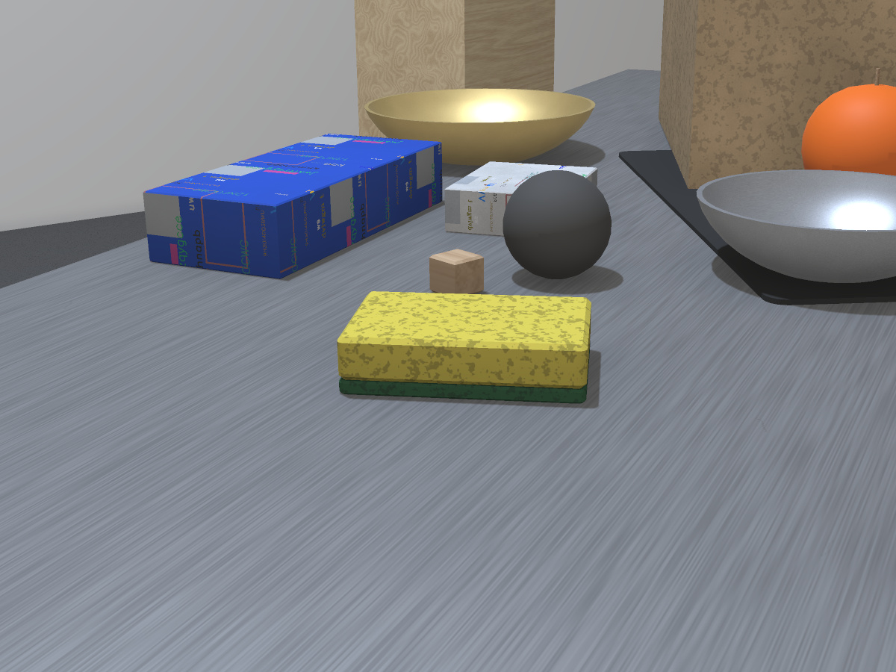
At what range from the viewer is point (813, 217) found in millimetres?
681

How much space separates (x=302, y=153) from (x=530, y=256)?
214 millimetres

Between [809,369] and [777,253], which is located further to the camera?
[777,253]

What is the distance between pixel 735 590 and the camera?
0.34m

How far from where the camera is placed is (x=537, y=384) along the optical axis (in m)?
0.47

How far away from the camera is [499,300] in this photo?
516 mm

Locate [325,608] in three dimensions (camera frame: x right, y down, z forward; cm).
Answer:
(-3.4, 7.6, 33.3)

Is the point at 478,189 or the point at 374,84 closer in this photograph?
the point at 478,189

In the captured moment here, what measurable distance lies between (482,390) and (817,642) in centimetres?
18.8

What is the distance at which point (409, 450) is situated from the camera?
1.412ft

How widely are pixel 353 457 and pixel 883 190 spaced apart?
39.4 centimetres

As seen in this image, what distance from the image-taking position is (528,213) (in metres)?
0.60

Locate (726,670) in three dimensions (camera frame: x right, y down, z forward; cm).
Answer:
(7.1, 8.5, 30.3)

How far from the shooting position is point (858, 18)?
2.523 ft

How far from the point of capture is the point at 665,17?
3.408ft

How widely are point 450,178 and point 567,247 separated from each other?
0.953ft

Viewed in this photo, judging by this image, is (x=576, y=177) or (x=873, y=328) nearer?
(x=873, y=328)
